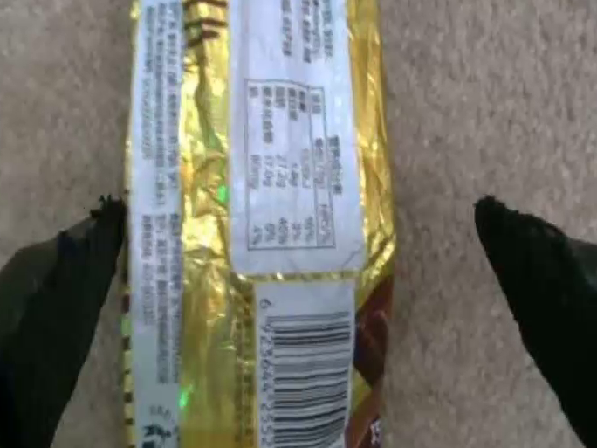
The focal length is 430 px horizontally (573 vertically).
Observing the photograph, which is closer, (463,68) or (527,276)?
(527,276)

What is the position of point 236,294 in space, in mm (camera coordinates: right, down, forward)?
(-16, 14, 109)

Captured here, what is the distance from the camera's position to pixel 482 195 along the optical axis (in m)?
0.15

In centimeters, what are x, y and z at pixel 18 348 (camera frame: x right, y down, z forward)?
(-4.8, 1.6, 6.9)

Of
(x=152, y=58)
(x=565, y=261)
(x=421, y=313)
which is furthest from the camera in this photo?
(x=421, y=313)

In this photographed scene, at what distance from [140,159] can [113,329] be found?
0.142 feet

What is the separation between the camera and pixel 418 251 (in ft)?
0.47

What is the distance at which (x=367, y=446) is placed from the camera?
0.404 ft

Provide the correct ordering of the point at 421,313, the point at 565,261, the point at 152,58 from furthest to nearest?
the point at 421,313 > the point at 152,58 > the point at 565,261

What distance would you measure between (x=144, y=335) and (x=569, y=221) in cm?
14.2

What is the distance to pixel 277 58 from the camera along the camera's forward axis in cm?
11.7

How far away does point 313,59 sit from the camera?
0.393ft

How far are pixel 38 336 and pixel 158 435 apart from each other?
0.05 m

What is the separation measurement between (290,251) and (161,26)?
6.0 cm

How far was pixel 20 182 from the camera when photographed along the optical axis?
12.4cm

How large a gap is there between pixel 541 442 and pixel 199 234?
0.12 metres

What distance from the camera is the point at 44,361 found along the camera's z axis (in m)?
0.08

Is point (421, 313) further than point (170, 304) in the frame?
Yes

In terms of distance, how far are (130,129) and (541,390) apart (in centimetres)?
14.5

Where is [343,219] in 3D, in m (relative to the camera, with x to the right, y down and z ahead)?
(0.012, -0.001, 0.116)

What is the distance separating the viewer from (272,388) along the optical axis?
0.11 meters

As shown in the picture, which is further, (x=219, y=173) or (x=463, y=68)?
(x=463, y=68)

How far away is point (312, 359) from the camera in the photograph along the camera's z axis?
11.4cm
